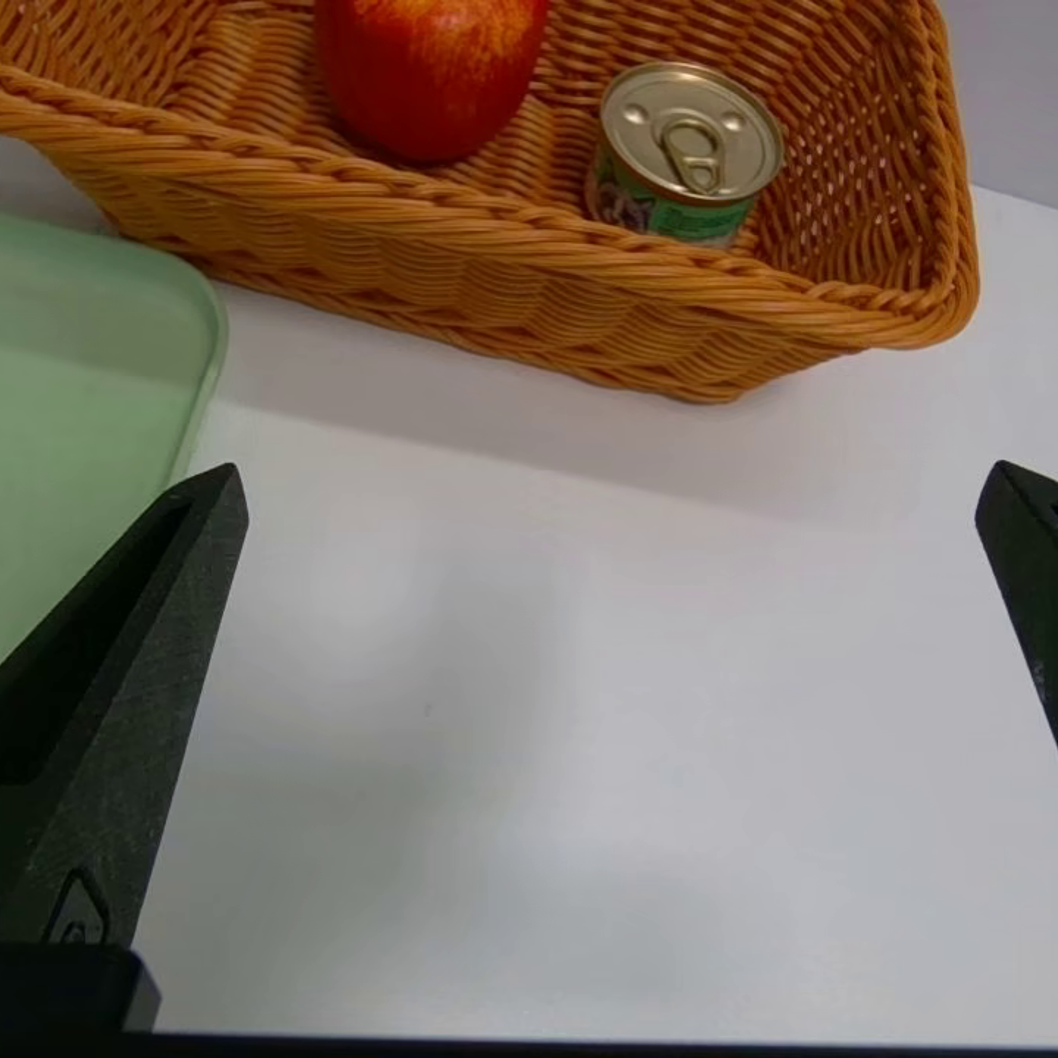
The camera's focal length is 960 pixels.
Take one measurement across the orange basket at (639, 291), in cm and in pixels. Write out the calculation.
Actual size: about 26.0 cm
Edge pixels: (94, 201), (969, 201)
Size in pixels = 969 - 94 = 875 px
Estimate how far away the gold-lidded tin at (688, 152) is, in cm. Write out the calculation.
Actual size: about 6.3 cm
Edge pixels: (603, 135), (777, 170)
Size in pixels = sqrt((777 - 603)^2 + (170 - 135)^2) = 177 px
Distance = focal length * actual size / size in pixels = 960 * 6.3 / 177 = 34.2 cm
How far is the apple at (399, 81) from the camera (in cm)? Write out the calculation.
Actual size: about 6.8 cm
Edge pixels: (326, 81), (529, 81)
Size in pixels = 529 - 326 = 203 px
Distance = focal length * actual size / size in pixels = 960 * 6.8 / 203 = 32.2 cm
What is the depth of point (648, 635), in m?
0.294
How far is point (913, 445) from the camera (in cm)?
35.7
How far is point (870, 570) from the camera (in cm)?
32.5
